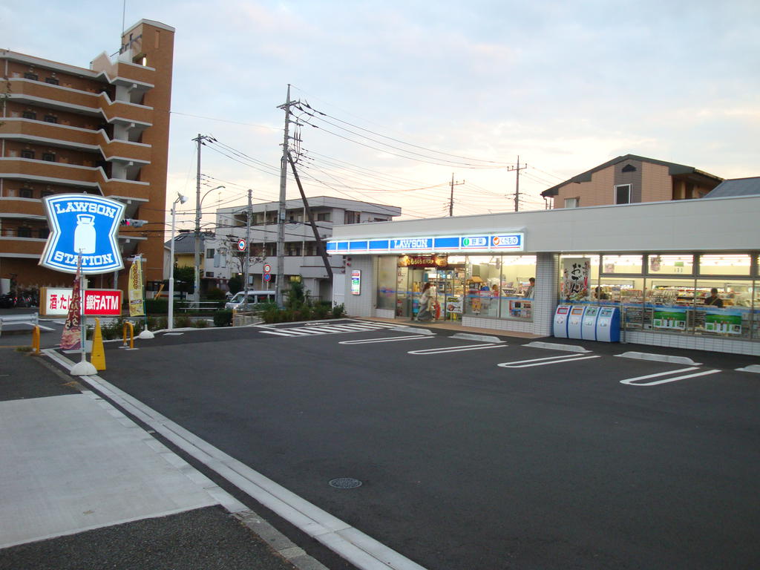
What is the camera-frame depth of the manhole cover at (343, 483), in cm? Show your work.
Edge pixels: (328, 483), (362, 483)
Real size parallel to the image plane ≈ 35.9 cm
Size in pixels = 362 - 328 = 34 px
Focal length ≈ 550 px
Depth = focal length · real size / size in pixels = 550 · 35.9 / 34 = 580.7 cm
